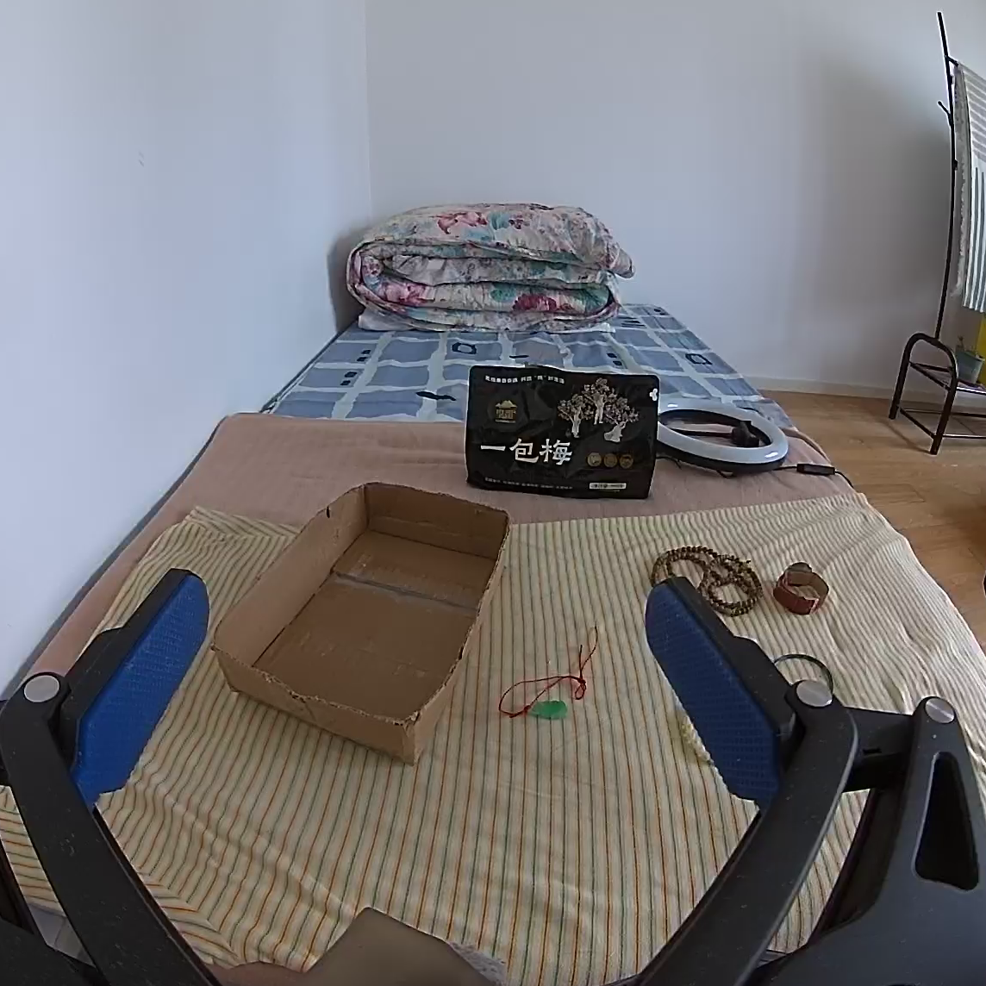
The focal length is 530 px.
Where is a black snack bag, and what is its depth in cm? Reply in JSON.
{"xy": [565, 433], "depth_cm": 62.6}
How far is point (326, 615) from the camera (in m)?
0.453
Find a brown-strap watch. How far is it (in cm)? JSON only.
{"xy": [800, 589], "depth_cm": 43.9}
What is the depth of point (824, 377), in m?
1.736
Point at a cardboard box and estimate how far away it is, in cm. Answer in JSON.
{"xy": [350, 635], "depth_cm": 43.1}
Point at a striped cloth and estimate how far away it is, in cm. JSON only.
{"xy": [556, 849], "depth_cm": 25.1}
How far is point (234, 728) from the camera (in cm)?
34.0
